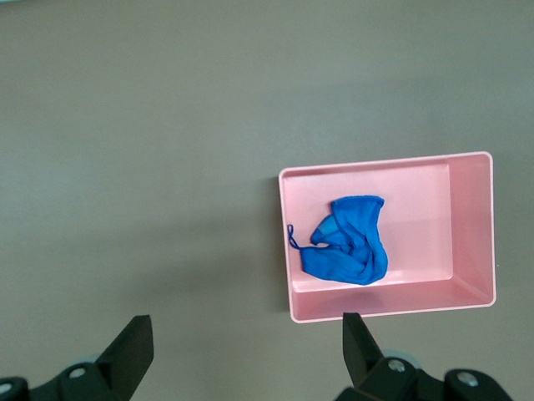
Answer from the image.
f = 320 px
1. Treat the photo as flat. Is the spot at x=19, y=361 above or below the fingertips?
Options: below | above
below
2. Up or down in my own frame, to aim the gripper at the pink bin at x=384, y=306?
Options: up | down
down
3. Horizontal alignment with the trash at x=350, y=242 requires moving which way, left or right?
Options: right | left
right
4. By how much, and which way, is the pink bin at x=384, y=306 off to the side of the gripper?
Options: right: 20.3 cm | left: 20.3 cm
right: 20.3 cm
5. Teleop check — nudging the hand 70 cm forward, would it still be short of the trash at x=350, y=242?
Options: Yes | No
No
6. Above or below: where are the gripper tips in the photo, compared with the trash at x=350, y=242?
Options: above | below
below
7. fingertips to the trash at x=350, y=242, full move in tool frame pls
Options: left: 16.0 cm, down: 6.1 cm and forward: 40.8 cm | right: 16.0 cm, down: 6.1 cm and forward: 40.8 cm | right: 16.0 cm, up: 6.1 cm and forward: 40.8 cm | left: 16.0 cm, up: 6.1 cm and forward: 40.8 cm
right: 16.0 cm, down: 6.1 cm and forward: 40.8 cm
